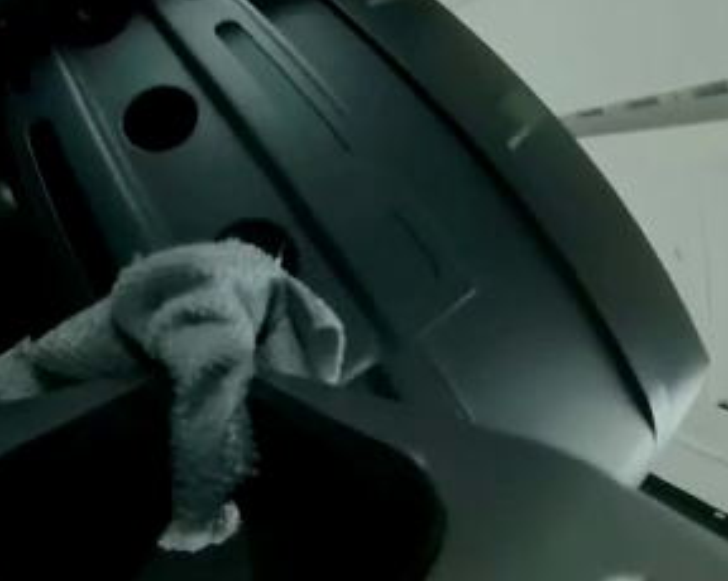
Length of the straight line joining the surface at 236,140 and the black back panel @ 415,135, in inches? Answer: Approx. 6 inches.
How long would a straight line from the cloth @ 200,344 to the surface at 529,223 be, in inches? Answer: Approx. 9 inches.
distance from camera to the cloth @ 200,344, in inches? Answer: Approx. 4 inches.
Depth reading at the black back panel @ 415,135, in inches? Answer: Approx. 9 inches.
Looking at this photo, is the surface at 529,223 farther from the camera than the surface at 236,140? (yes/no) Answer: Yes.
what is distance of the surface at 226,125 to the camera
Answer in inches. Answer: Approx. 5 inches.
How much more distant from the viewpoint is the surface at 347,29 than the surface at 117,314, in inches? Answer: Approx. 6 inches.
